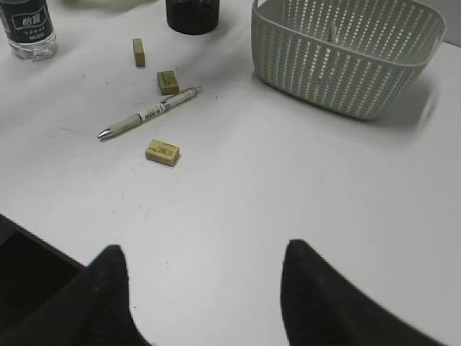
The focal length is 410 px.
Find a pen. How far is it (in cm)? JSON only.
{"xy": [136, 119], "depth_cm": 47.5}
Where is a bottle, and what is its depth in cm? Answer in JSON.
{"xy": [25, 19], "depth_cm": 49.9}
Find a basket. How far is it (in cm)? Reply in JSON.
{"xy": [346, 55], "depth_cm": 43.6}
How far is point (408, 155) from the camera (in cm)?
46.6
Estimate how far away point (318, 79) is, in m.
0.476
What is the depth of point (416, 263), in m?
0.380
